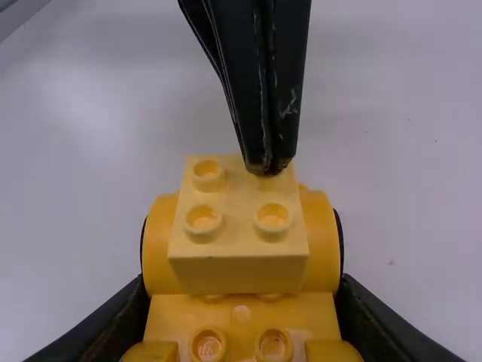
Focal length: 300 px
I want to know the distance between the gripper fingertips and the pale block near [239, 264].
31 millimetres, roughly.
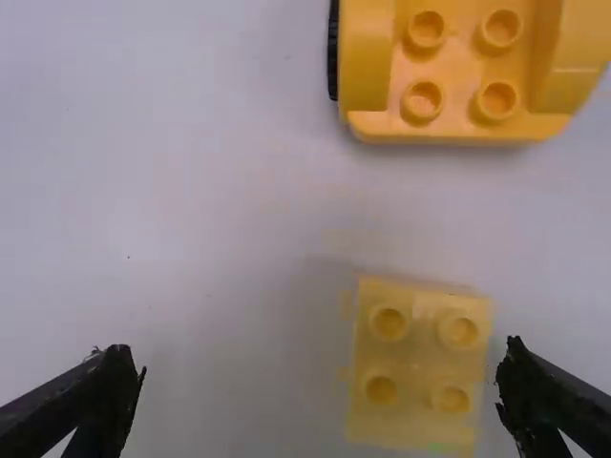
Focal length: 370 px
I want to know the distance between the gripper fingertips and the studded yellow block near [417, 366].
25 millimetres, roughly.
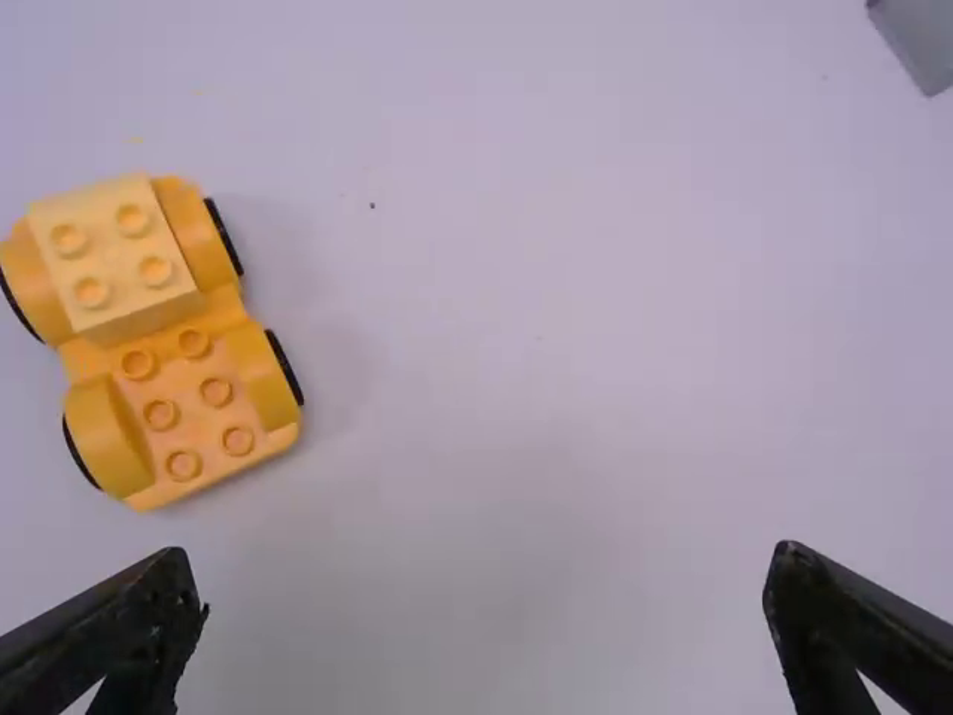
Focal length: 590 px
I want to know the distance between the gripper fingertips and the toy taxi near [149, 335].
128 millimetres, roughly.
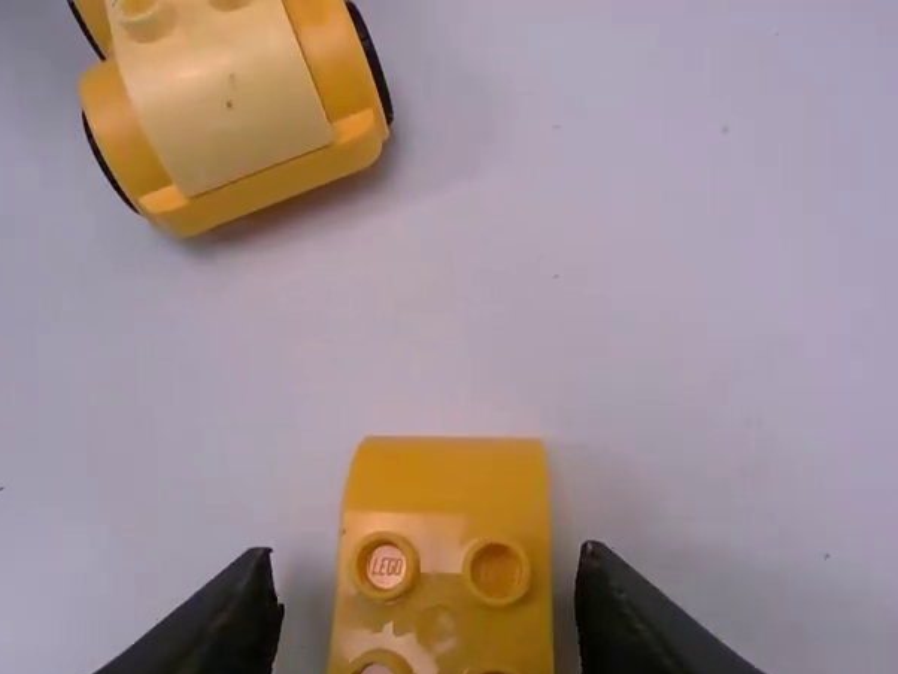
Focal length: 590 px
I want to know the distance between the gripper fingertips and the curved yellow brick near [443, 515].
16 millimetres, roughly.
